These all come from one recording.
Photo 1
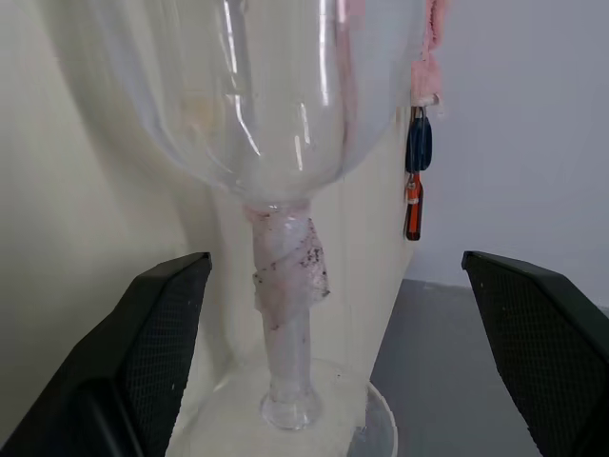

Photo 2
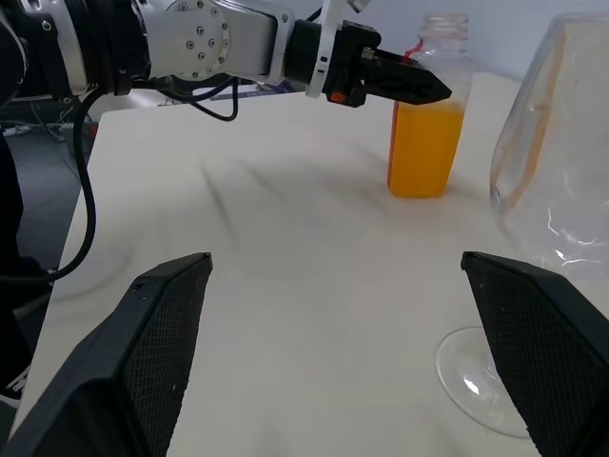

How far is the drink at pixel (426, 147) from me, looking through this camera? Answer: The range from the camera to the drink at pixel (426, 147) is 12.9 inches.
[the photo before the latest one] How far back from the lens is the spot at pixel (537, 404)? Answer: The range from the camera to the spot at pixel (537, 404) is 2.8 inches.
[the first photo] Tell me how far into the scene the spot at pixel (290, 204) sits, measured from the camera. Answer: The range from the camera to the spot at pixel (290, 204) is 3.7 inches.
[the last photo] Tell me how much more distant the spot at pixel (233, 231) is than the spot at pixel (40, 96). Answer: Measured from the camera, the spot at pixel (233, 231) sits behind the spot at pixel (40, 96) by 3.4 inches.
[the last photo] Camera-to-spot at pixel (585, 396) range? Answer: Seen from the camera, the spot at pixel (585, 396) lies at a depth of 2.4 inches.
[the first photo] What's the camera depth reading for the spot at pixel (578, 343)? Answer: From where the picture was taken, the spot at pixel (578, 343) is about 2.5 inches away.
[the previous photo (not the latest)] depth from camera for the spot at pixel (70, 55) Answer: The distance from the camera to the spot at pixel (70, 55) comes out to 3.0 inches.
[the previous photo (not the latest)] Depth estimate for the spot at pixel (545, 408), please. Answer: The spot at pixel (545, 408) lies at roughly 2.7 inches from the camera.
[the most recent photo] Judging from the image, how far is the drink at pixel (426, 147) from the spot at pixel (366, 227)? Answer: In the real scene, the drink at pixel (426, 147) and the spot at pixel (366, 227) are separated by 3.4 inches, point to point.
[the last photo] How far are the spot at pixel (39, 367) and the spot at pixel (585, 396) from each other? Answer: Measured in 3D, the distance from the spot at pixel (39, 367) to the spot at pixel (585, 396) is 10.4 inches.
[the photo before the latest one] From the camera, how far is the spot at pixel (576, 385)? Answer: The spot at pixel (576, 385) sits 2.5 inches from the camera.
